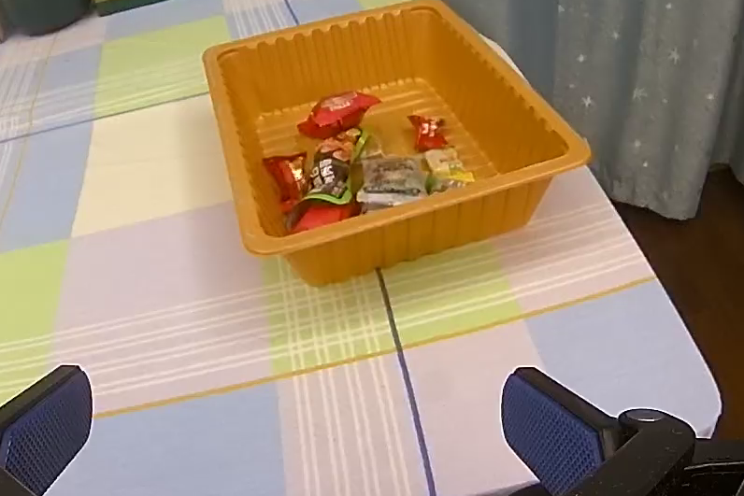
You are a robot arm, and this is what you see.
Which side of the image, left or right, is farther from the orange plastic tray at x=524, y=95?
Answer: Left.
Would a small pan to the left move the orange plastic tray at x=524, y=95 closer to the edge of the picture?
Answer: Yes.
